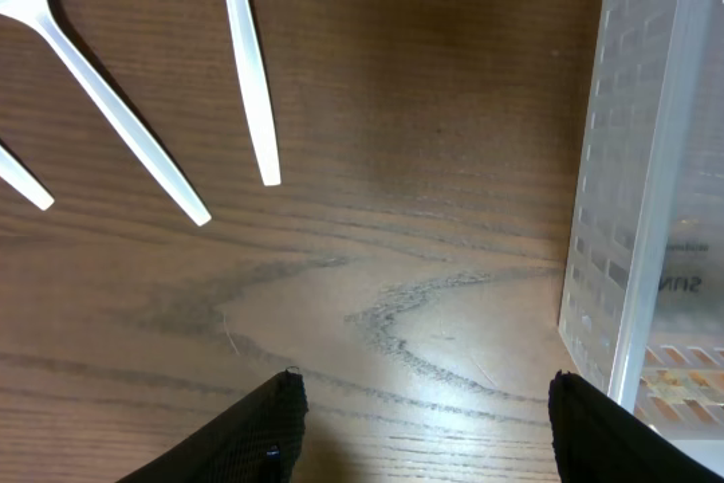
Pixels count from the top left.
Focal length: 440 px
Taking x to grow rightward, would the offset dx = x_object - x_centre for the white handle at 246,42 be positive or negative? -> negative
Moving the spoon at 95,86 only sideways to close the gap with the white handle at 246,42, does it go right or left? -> right
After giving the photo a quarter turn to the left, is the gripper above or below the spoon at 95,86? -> above
